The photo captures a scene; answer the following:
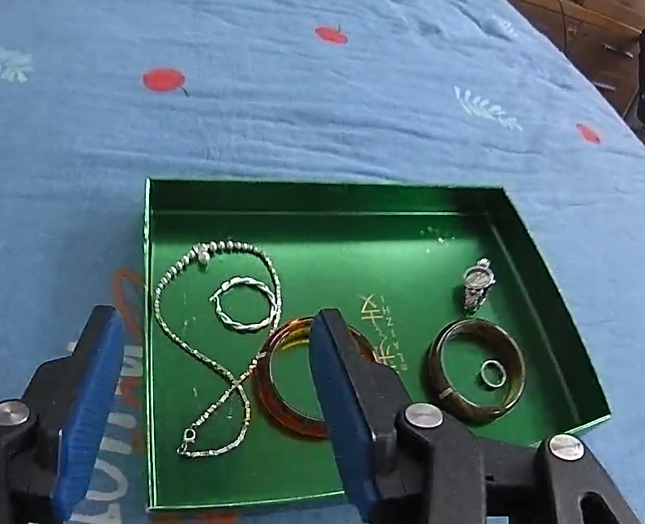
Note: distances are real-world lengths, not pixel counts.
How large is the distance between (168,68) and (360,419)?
1.537 ft

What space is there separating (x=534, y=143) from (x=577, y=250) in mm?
169

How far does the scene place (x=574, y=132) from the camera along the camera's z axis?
61.1 centimetres

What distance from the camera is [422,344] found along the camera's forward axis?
0.337m

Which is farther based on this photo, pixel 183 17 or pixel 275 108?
pixel 183 17

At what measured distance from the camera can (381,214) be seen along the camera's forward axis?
400mm

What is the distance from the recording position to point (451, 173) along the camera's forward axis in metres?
0.477

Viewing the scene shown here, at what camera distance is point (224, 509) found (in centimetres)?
21.8

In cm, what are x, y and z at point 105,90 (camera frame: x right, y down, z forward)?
(-20.2, -16.1, 42.0)

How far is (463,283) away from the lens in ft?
1.206

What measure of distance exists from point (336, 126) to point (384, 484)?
1.399ft

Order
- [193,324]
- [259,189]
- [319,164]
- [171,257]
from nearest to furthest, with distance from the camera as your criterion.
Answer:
[193,324] → [171,257] → [259,189] → [319,164]

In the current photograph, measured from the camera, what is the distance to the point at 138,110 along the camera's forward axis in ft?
1.354

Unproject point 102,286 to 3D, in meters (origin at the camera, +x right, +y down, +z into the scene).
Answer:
(-0.139, 0.018, 0.297)

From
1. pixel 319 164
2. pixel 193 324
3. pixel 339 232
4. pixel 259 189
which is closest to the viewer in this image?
pixel 193 324

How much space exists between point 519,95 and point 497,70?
0.208 feet

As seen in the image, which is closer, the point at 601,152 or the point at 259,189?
the point at 259,189

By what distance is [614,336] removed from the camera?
0.390 meters

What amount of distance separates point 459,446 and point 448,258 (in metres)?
0.324

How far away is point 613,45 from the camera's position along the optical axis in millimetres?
1471

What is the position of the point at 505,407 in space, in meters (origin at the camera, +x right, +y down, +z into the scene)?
(0.124, 0.098, 0.308)

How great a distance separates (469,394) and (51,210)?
1.051ft

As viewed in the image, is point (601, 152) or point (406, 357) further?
point (601, 152)
